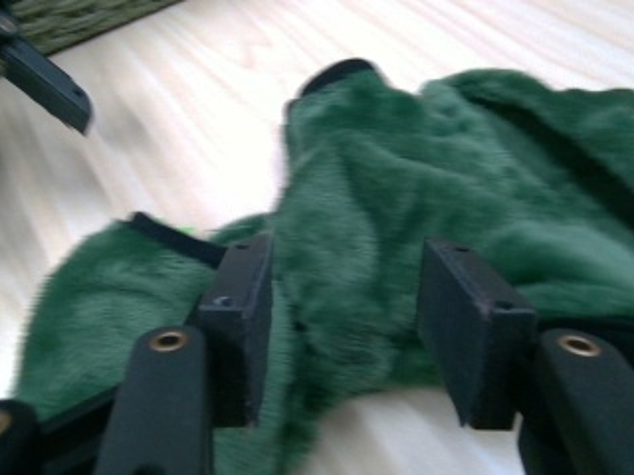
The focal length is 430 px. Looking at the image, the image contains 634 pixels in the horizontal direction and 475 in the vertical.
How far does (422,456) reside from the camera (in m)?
0.14

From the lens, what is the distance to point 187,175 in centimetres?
21.4

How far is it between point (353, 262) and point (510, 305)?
6.9 cm

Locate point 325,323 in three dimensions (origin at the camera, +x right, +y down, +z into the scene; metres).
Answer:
(0.003, 0.027, 0.133)

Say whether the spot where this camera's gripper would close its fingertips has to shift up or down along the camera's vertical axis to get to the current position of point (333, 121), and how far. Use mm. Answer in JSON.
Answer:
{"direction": "up", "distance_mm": 54}

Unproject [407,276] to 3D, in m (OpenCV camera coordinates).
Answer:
(0.028, 0.012, 0.136)

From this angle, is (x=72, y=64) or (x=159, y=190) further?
(x=72, y=64)

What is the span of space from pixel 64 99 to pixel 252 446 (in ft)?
0.54

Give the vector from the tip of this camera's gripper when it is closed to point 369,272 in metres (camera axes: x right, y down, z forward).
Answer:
(0.011, 0.004, 0.023)

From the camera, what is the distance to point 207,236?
7.62 inches

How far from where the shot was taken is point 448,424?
0.15 meters

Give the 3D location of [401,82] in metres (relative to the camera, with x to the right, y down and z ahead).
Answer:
(0.046, -0.086, 0.239)

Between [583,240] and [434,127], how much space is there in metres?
0.07

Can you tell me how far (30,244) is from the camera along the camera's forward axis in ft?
0.65

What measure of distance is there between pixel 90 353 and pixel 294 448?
0.07 metres

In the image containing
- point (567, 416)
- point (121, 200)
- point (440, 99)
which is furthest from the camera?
point (121, 200)

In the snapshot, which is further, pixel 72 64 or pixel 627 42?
pixel 72 64

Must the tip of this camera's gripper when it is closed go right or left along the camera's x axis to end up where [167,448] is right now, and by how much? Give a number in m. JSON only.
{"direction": "left", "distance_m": 0.022}

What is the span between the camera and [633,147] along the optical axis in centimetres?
15.5

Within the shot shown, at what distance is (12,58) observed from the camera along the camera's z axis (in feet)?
0.58

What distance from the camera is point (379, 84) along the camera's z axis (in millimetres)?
177

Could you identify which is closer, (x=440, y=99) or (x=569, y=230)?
(x=569, y=230)

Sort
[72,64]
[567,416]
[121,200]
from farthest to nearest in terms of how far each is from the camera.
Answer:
1. [72,64]
2. [121,200]
3. [567,416]

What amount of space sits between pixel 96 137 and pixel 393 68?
0.561 feet

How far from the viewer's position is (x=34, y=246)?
19.8 cm

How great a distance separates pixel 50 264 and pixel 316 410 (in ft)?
0.46

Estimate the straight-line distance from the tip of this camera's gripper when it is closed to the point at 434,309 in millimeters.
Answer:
31
